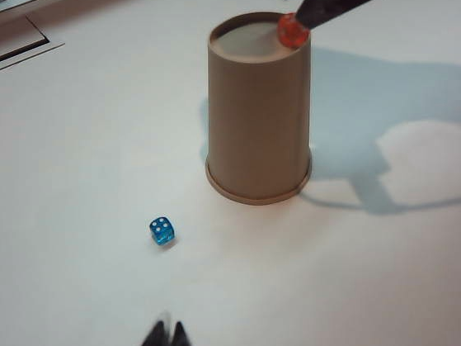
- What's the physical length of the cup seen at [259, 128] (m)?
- 0.112 metres
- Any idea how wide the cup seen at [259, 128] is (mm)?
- 58 millimetres
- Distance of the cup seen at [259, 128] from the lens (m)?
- 0.203 metres
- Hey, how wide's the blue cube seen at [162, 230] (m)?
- 0.013 metres
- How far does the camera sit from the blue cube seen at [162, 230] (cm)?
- 21.9 centimetres
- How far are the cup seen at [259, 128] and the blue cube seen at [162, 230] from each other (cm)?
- 8.1 centimetres
